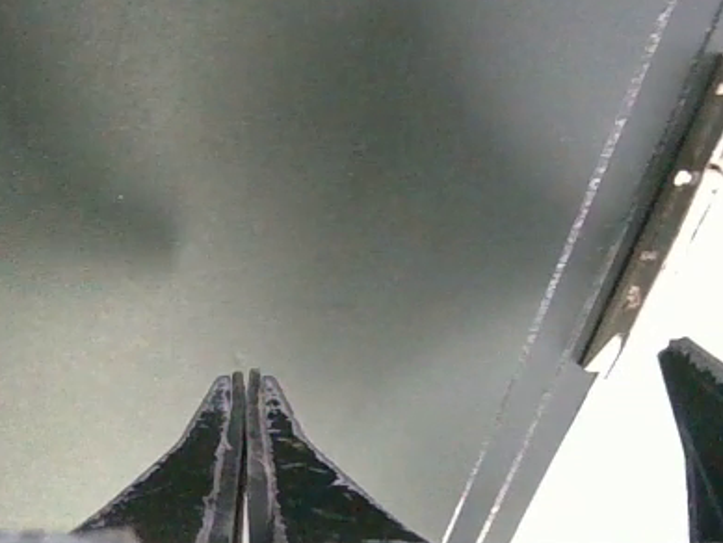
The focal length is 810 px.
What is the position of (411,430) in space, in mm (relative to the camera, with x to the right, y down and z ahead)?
(14, 47, 241)

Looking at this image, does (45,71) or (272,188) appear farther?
(272,188)

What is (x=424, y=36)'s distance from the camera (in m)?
0.177

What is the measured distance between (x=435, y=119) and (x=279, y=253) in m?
0.047

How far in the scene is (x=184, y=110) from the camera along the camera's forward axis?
157 mm

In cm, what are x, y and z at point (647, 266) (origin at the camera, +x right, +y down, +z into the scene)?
(8.4, -0.1, 25.4)

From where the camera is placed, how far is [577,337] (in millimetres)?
258

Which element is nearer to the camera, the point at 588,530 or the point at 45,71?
the point at 45,71

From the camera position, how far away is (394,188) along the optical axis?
19.3 cm

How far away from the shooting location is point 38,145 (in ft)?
0.475

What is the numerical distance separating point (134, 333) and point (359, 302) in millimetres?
58

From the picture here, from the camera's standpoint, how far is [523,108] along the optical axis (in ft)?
0.659

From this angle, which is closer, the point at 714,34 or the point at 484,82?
the point at 484,82

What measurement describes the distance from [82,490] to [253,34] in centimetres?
11.7

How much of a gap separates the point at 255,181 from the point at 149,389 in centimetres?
5.6

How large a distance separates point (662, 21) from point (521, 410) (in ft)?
0.392

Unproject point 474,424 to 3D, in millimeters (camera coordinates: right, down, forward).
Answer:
(34, 48, 254)

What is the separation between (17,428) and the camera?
174mm

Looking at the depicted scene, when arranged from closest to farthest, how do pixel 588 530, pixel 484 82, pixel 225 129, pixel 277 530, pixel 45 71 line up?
1. pixel 277 530
2. pixel 45 71
3. pixel 225 129
4. pixel 484 82
5. pixel 588 530

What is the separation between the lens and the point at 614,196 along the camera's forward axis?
23.4cm

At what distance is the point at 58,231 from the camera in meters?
0.155

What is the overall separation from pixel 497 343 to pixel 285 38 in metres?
0.117

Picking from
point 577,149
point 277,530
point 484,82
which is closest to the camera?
point 277,530
